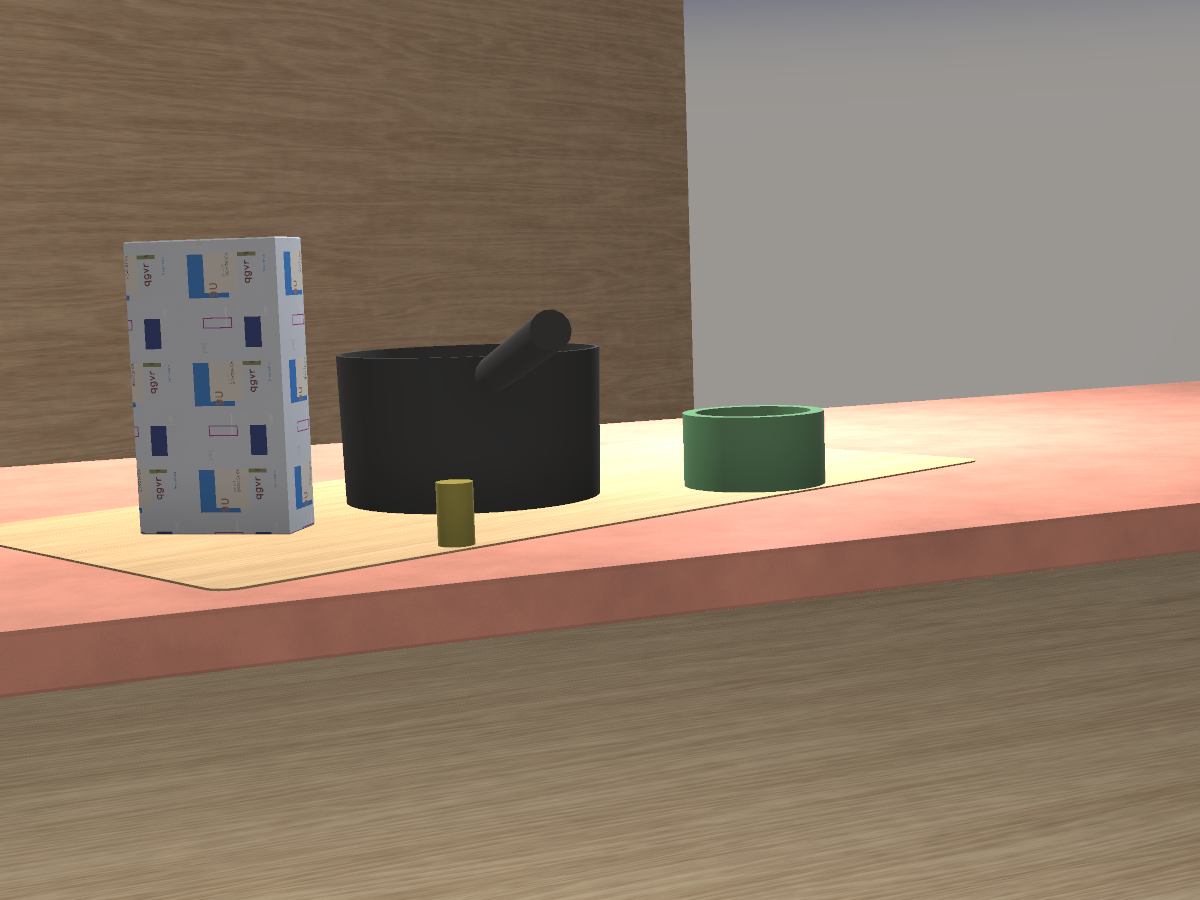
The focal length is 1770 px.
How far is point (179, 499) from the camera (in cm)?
102.0
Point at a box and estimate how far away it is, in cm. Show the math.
Location: (219, 385)
Edges: (211, 239), (226, 534)
Size in the image = √((226 − 211)² + (534 − 239)²) = 295 px
Actual size ≈ 16.8 cm
Depth = focal length × actual size / size in the image = 1770 × 16.8 / 295 = 100.8 cm
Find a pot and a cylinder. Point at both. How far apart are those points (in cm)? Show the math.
Pot: at (473, 421), depth ≈ 106.4 cm
Cylinder: at (455, 513), depth ≈ 94.1 cm
Offset in the image plane ≈ 5.1 cm
Depth offset = 106.4 − 94.1 = 12.3 cm
Straight-line distance = √(offset in the image plane² + depth offset²) = √(5.1² + 12.3²) = 13.3 cm
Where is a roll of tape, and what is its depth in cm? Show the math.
Location: (754, 448)
Edges: (683, 450), (824, 447)
Size in the image = √((824 − 683)² + (450 − 447)²) = 141 px
Actual size ≈ 9.1 cm
Depth = focal length × actual size / size in the image = 1770 × 9.1 / 141 = 114.2 cm
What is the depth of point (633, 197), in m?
6.192
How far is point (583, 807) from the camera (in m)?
2.937
